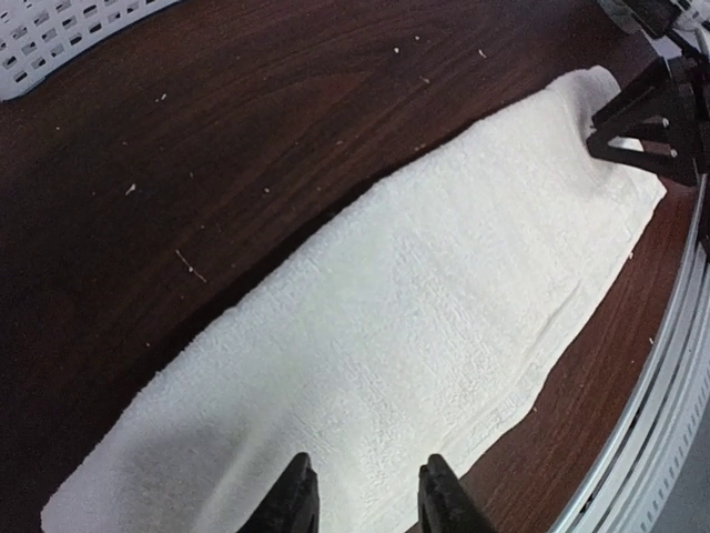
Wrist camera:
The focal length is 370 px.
pixel <320, 148> depth value: 6.4 inches
Euclidean pixel <266, 161>–pixel <556, 250>: 6.3 inches
farther one between pixel <297, 17> and pixel <264, 463>: Pixel <297, 17>
pixel <266, 161> camera distance: 6.1 inches
pixel <320, 148> → pixel <643, 449> length: 11.9 inches
pixel <556, 250> observed depth: 7.6 inches
